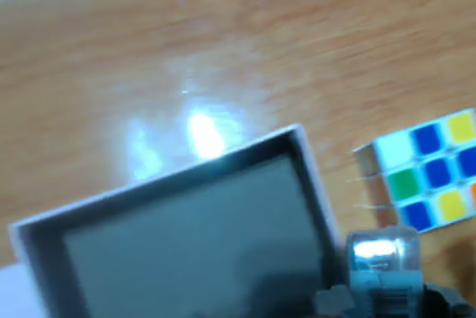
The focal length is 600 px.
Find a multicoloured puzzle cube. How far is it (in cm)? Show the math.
Pixel: (425, 164)
Edges: (413, 127), (445, 225)
Size in the image = √((445 - 413)² + (225 - 127)²) = 103 px
Actual size ≈ 5.4 cm
Depth = focal length · actual size / size in the image = 600 · 5.4 / 103 = 31.5 cm
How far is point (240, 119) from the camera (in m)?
0.368
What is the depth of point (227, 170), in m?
0.355
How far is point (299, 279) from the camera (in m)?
0.363
